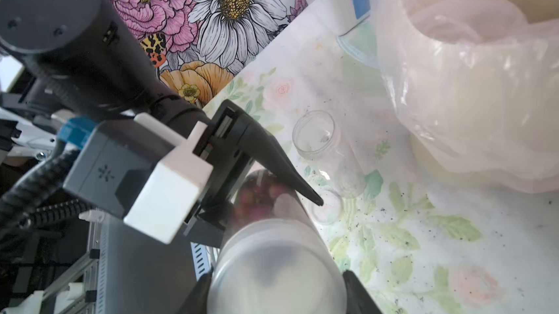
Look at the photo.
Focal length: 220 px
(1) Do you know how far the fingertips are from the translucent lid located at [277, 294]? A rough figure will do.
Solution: 2 centimetres in a straight line.
